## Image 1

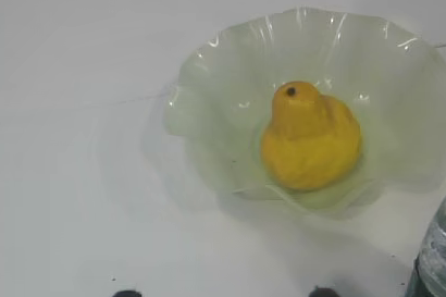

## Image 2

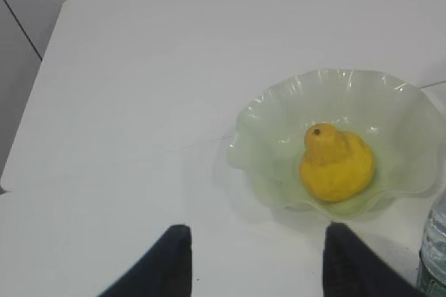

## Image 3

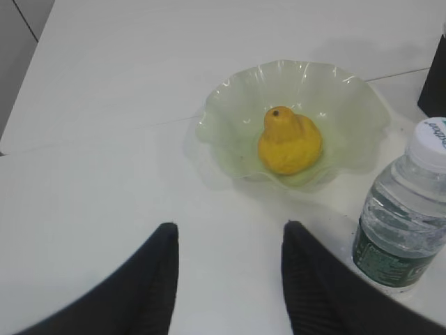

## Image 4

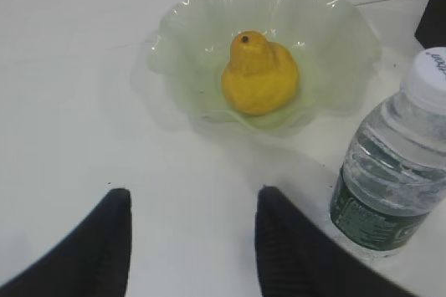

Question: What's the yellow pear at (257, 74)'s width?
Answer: 69 mm

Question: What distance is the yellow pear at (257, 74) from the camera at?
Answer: 368 mm

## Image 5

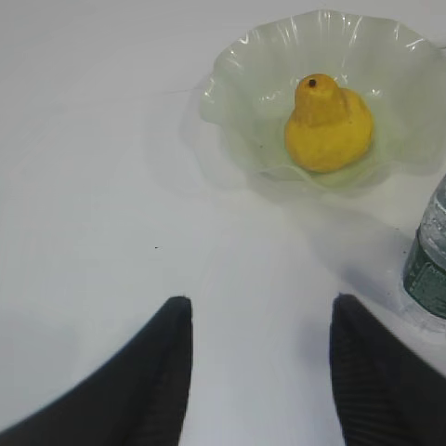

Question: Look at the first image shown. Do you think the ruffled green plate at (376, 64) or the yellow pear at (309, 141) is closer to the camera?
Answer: The yellow pear

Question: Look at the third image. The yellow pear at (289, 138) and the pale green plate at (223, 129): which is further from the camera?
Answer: The pale green plate

